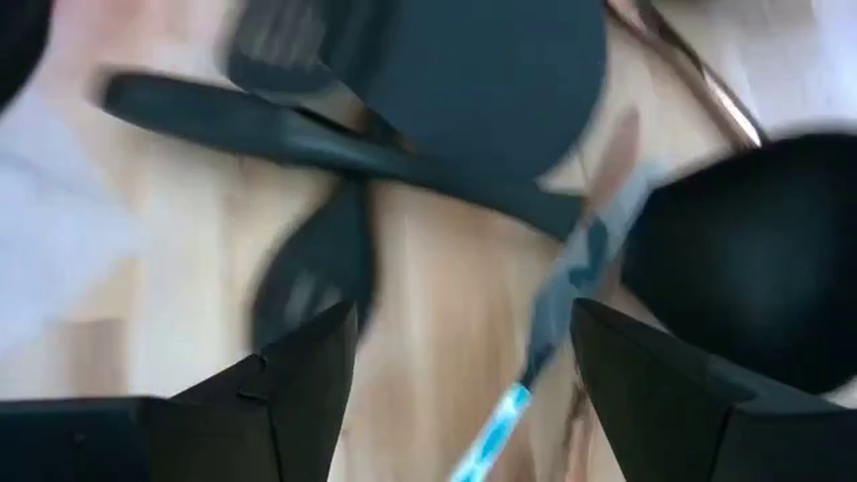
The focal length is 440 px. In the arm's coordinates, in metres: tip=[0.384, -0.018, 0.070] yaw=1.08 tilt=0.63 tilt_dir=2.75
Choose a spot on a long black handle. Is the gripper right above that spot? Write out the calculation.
Long black handle: at (218, 118)
Spot straight below the gripper: (470, 341)
Error right in the picture ≈ -0.106 m
Error up in the picture ≈ 0.093 m
Picture right, in the arm's axes = (cos(yaw), sin(yaw)) = (cos(1.08), sin(1.08)) = (0.471, 0.882)
Picture up, in the arm's axes = (-sin(yaw), cos(yaw)) = (-0.882, 0.471)
Move = error right × picture right + error up × picture up = -0.106 × (0.471, 0.882) + 0.093 × (-0.882, 0.471) = (-0.132, -0.050) m
New position = tip + move = (0.384, -0.018) + (-0.132, -0.050) = (0.252, -0.068) m
Length of the move = √((-0.132)² + (-0.050)²) = 0.141 m
Lined up (within 0.02 m)? 0.141 ≥ 0.02, so no
